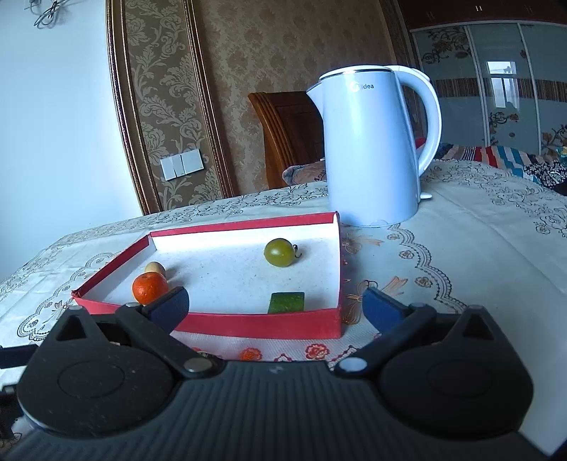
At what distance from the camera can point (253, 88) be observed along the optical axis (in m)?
1.245

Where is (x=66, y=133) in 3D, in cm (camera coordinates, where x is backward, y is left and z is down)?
(-77.1, 83.7, -36.3)

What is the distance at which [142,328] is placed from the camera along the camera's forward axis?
70 mm

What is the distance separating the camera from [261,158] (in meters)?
1.341

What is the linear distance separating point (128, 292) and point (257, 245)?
19.9 cm

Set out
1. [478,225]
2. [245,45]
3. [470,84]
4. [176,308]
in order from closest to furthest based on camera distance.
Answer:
[176,308] < [478,225] < [245,45] < [470,84]

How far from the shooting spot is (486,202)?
35.1 cm

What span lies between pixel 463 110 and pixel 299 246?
3.532 m

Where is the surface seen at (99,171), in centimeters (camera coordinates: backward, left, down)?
(-87.6, 70.3, -21.1)

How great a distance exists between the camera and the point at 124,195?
940 millimetres

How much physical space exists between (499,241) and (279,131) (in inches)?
44.70

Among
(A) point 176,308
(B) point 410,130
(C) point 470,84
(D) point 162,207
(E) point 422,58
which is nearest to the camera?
(A) point 176,308

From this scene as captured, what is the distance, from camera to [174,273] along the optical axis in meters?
0.348

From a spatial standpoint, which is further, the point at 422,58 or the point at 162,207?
the point at 422,58

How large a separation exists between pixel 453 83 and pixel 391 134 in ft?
11.285

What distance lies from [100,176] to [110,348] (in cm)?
108.1

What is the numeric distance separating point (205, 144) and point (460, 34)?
3.467m

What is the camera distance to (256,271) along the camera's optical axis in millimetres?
312

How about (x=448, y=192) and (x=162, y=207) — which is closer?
(x=448, y=192)

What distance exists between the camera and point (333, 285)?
0.848 feet

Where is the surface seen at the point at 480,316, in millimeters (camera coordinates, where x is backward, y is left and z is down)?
(-65, -69, 31)

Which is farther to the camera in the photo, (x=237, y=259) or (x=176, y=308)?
(x=237, y=259)

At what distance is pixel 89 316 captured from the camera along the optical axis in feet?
0.224
